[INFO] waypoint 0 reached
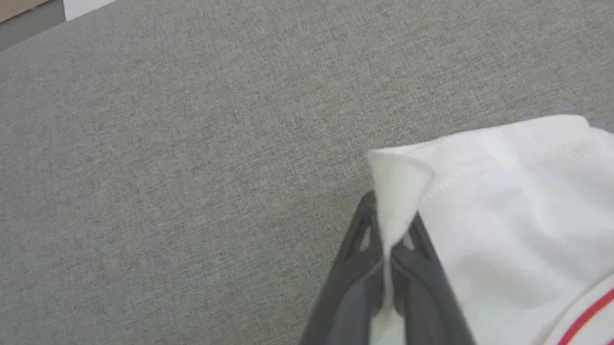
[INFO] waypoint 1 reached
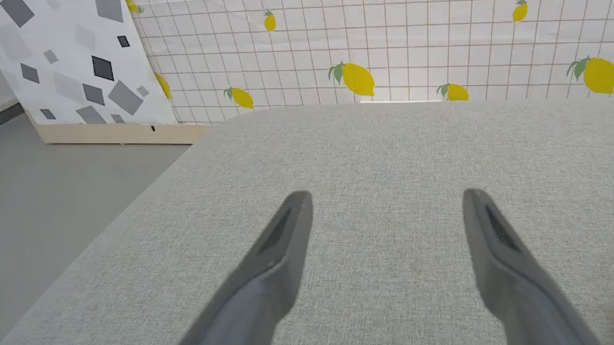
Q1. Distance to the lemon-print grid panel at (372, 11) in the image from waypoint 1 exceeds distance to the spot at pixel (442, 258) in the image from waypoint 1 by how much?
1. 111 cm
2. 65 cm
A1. 2.

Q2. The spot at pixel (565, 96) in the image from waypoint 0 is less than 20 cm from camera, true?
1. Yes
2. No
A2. 1.

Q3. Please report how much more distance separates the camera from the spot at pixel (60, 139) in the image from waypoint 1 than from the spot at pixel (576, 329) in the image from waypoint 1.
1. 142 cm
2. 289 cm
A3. 1.

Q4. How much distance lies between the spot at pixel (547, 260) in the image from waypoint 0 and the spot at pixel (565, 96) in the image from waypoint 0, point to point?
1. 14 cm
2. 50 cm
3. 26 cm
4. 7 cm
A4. 4.

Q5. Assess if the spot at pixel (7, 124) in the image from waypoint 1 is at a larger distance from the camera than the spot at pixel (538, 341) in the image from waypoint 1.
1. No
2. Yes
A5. 2.

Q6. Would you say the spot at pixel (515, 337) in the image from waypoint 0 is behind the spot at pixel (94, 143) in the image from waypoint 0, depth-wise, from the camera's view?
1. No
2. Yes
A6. 1.

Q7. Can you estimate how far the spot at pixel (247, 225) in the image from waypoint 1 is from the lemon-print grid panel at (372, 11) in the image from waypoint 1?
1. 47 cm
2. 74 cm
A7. 2.

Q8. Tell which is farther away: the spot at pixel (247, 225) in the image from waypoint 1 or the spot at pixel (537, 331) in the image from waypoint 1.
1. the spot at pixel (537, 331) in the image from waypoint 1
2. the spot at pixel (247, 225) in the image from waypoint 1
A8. 2.

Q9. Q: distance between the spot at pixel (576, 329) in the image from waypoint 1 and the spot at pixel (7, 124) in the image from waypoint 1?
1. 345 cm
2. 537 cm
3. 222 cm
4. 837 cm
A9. 3.

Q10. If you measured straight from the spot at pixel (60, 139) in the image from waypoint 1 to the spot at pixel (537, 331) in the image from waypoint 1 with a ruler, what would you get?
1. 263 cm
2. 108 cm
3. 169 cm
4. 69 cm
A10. 3.

